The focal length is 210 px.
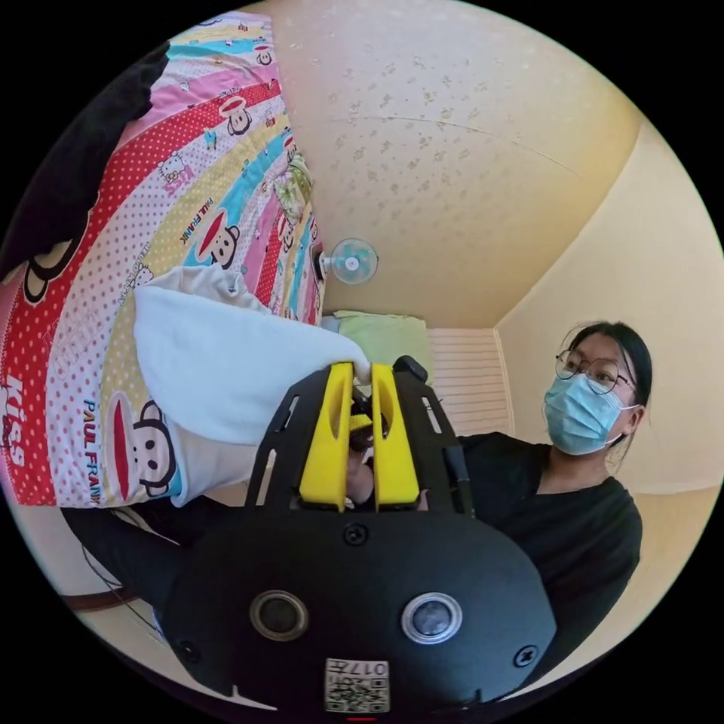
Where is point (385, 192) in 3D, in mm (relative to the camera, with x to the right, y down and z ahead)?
(118, -1105, 1050)

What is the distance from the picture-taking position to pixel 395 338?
7.868 feet

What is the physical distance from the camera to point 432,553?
0.137ft

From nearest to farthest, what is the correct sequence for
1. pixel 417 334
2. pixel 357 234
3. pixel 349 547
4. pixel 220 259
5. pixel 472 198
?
pixel 349 547 → pixel 220 259 → pixel 472 198 → pixel 357 234 → pixel 417 334

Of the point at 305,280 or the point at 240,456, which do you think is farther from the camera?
the point at 305,280

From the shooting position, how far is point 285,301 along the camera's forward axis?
0.927 meters

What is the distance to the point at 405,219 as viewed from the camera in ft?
4.120

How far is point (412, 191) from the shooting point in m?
1.028

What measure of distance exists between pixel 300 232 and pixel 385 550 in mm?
1342

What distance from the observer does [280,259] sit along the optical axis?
2.729 feet

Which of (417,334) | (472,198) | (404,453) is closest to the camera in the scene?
(404,453)

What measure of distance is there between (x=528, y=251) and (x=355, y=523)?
2.231 meters

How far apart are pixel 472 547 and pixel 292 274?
3.793 feet

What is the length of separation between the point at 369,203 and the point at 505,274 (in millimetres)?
1479

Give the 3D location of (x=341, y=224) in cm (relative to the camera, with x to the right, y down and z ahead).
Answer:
(-17.5, -103.0, 129.4)

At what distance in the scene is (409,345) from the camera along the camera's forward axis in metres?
2.409

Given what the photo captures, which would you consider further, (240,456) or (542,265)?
(542,265)

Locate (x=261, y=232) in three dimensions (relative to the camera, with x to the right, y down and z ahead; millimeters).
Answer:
(-397, -521, 649)

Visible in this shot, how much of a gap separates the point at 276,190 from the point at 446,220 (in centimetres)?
114.1

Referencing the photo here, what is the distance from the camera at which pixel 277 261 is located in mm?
806

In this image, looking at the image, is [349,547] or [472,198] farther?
[472,198]

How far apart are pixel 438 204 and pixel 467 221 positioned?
0.906 ft

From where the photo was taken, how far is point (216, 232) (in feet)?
1.373
